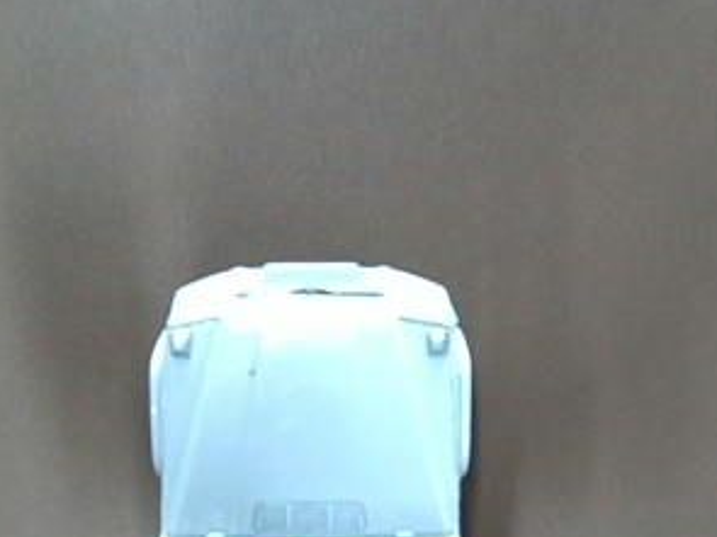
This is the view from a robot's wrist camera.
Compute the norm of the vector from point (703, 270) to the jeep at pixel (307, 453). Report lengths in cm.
About 7.8cm, straight-line.
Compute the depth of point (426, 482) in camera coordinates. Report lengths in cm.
14.6cm from the camera.
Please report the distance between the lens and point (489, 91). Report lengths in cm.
Roughly 16.4cm.
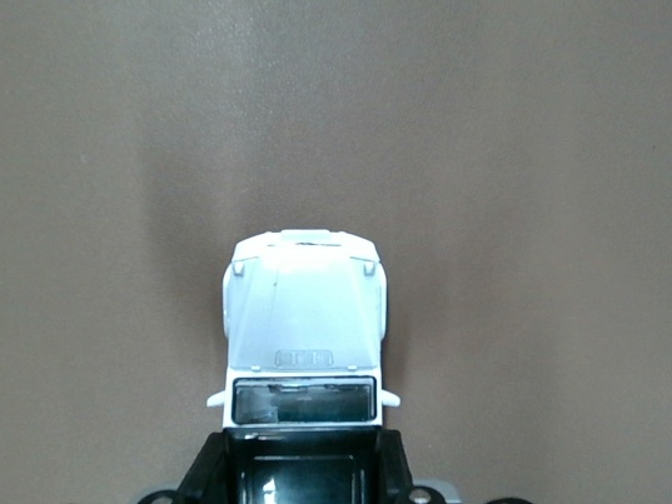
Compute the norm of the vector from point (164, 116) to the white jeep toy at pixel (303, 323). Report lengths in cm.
About 8.3cm, straight-line.
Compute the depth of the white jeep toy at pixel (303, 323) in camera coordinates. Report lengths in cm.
14.7cm from the camera.
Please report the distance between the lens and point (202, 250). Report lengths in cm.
Roughly 16.8cm.
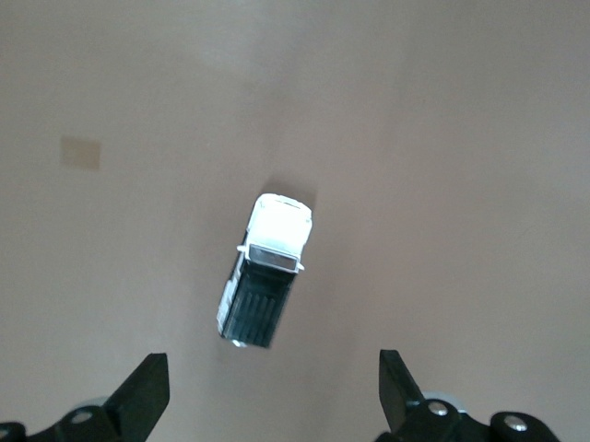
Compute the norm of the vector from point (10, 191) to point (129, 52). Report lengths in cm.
About 14.6cm, straight-line.
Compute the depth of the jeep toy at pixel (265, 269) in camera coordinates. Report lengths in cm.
28.8cm from the camera.
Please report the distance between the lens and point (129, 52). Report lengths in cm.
Roughly 27.3cm.
